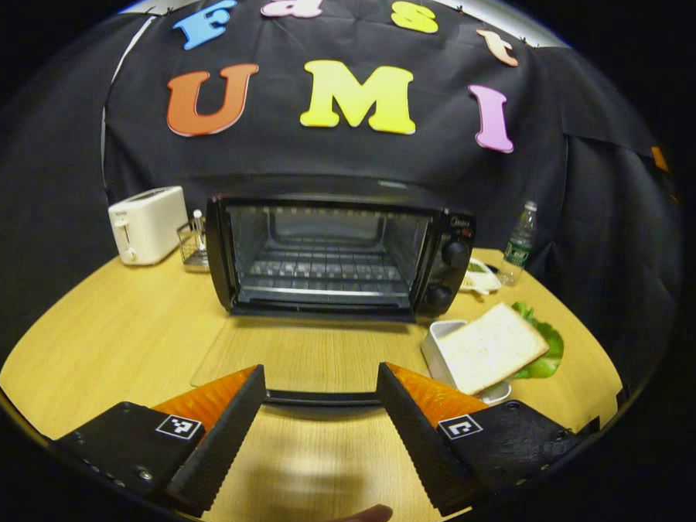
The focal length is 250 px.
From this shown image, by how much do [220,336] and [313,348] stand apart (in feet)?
0.395

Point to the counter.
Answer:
[104, 329]

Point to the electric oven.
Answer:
(339, 255)

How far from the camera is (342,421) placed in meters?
0.187

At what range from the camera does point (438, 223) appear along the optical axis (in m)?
0.266

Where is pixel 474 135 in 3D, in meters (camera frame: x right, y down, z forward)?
(0.403, -0.438, 0.602)

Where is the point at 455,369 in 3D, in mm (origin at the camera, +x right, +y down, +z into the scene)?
(115, 126, 219)

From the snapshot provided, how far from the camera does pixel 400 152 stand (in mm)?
620

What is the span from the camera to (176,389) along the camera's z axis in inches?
7.02

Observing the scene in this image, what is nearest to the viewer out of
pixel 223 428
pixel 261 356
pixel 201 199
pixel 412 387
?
pixel 223 428

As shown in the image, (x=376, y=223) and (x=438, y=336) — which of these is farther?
(x=376, y=223)

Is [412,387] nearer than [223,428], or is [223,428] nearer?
[223,428]

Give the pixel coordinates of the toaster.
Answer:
(145, 224)

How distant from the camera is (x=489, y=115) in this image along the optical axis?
0.566m

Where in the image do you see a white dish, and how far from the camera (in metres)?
[432,346], 0.258 metres

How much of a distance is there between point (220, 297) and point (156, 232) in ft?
0.878

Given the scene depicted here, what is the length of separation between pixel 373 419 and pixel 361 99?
765 mm

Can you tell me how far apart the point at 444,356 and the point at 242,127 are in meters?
0.718

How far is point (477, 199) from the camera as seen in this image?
2.292 feet

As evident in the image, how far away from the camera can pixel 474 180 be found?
0.667m

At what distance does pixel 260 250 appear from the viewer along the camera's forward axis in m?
0.392
